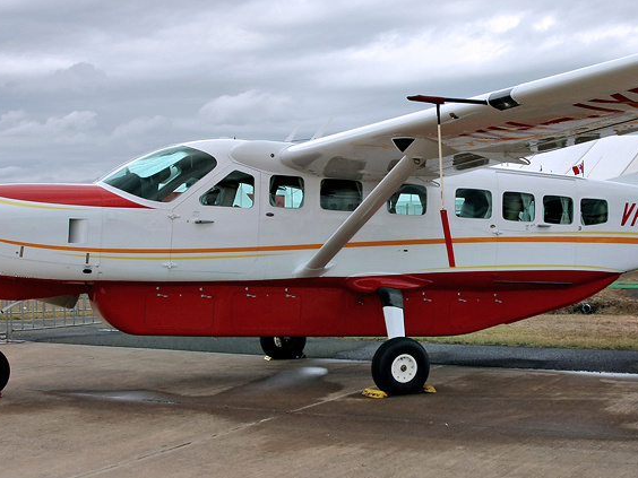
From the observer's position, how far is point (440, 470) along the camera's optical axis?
19.3 ft

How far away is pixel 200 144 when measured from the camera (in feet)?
31.4

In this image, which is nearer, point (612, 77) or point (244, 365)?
point (612, 77)

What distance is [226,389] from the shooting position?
32.2 ft

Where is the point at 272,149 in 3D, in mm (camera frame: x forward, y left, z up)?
(9620, 528, 1029)

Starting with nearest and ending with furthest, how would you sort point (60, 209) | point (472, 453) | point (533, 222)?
point (472, 453) < point (60, 209) < point (533, 222)

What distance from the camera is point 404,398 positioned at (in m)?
8.92

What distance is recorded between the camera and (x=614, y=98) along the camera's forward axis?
7.17m

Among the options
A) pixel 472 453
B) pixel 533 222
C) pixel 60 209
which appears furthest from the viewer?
pixel 533 222

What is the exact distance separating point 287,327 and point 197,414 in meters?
1.85

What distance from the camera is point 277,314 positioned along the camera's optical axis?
9.81 metres

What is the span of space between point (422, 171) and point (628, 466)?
4.86 meters

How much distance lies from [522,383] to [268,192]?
3.74 meters

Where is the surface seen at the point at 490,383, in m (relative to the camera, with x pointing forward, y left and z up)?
(9.72, -2.05, -1.74)

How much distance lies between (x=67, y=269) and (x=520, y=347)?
7.20m

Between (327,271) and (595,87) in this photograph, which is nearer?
(595,87)

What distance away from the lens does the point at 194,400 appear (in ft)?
30.0

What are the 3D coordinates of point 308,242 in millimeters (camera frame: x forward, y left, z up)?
(9766, 117, -39)

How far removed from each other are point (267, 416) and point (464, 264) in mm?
3473

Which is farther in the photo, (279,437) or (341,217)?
(341,217)

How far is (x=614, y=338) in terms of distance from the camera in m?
13.7

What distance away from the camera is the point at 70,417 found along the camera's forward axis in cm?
832

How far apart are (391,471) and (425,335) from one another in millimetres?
4487
